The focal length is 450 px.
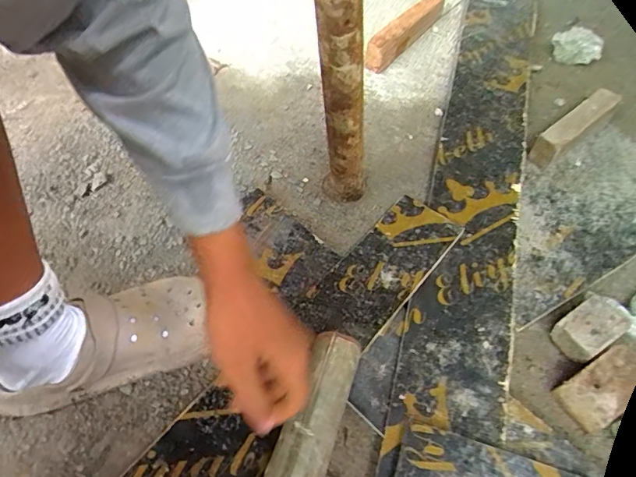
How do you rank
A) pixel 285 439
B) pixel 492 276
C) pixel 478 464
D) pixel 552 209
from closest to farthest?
pixel 285 439 < pixel 478 464 < pixel 492 276 < pixel 552 209

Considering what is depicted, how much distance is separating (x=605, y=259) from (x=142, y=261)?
1.966ft

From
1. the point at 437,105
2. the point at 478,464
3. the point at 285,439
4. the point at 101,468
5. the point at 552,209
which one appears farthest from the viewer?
the point at 437,105

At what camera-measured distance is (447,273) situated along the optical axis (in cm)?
55.3

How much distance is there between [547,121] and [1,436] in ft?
2.835

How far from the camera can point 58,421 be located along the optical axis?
0.493m

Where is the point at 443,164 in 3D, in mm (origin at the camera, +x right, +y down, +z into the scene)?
(184, -109, 665)

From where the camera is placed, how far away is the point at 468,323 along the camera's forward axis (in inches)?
20.31

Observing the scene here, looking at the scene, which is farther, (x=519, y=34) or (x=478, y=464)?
(x=519, y=34)

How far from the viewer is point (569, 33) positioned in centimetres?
80.9

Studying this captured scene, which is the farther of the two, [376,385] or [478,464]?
[376,385]

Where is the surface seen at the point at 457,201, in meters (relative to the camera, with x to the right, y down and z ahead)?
(0.192, -0.051, 0.620)

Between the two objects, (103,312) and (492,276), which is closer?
(103,312)

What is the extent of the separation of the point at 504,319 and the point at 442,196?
189 mm

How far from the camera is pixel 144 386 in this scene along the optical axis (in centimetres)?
51.0

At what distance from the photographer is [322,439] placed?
383mm

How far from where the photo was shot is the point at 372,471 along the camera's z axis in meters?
0.461

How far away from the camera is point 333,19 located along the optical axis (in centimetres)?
42.9

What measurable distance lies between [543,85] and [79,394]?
848 mm

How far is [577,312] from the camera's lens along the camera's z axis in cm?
50.8

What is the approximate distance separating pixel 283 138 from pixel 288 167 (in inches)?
2.58

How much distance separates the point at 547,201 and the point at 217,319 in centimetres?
50.4

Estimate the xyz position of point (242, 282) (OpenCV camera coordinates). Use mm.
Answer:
(-57, 33, 342)
